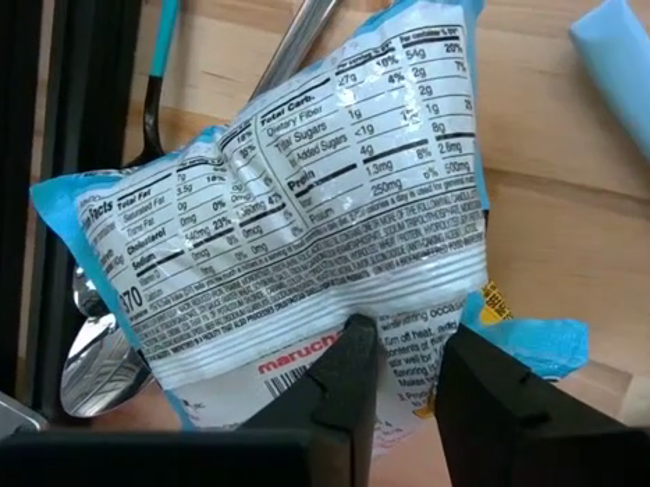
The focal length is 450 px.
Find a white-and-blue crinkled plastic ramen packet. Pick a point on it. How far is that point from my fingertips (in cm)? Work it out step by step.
Where the fingertips would meet: pixel (402, 334), depth ≈ 11.0 cm
White-and-blue crinkled plastic ramen packet: pixel (302, 223), depth ≈ 10.0 cm
Ahead = object depth − fingertip depth = 10.0 − 11.0 = -1.0 cm
Right of the fingertips ≈ -2.3 cm
Down from the fingertips ≈ -2.6 cm
Total distance = √(ahead² + right² + down²) = √((-1.0)² + (-2.3)² + (-2.6)²) = 3.6 cm
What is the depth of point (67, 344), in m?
0.191
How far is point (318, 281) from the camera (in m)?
0.102
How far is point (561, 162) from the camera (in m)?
0.132
